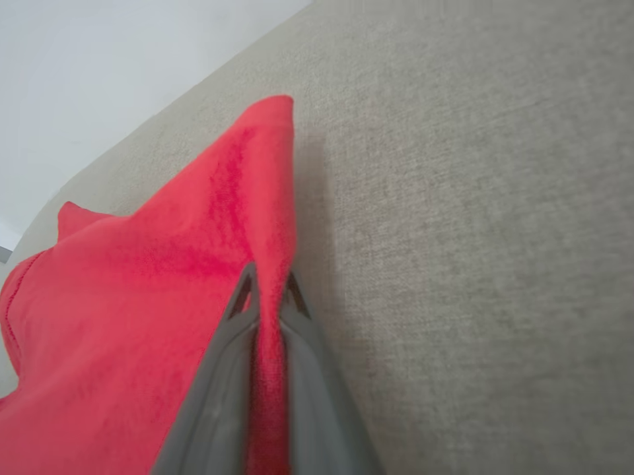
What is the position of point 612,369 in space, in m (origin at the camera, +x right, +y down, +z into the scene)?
(0.058, 0.026, 0.066)

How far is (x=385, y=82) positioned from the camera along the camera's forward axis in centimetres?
14.8

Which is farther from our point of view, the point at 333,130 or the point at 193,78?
the point at 193,78

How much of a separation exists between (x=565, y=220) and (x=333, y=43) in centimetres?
16.5

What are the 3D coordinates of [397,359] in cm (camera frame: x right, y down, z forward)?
(2.1, 3.2, 8.5)

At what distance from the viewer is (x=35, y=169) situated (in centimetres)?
71.5

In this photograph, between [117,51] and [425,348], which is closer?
[425,348]

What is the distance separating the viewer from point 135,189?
0.249 m

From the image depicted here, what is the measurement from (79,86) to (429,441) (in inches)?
28.48

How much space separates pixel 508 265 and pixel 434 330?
0.024m

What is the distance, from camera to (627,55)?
0.322ft

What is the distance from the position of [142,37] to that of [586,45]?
565 mm

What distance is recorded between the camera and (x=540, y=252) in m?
0.082

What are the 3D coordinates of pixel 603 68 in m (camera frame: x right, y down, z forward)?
(0.080, -0.047, 0.100)

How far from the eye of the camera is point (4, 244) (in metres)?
0.915

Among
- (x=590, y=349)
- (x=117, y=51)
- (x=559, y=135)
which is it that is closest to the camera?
(x=590, y=349)

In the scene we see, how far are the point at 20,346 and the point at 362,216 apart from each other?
20.8 cm

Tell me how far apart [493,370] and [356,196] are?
0.068 m

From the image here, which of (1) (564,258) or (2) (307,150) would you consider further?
(2) (307,150)

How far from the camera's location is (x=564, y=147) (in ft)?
0.304

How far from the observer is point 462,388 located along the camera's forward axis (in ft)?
0.249

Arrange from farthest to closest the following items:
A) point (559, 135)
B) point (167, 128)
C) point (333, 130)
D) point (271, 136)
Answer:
1. point (167, 128)
2. point (333, 130)
3. point (271, 136)
4. point (559, 135)

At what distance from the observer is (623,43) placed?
0.331ft
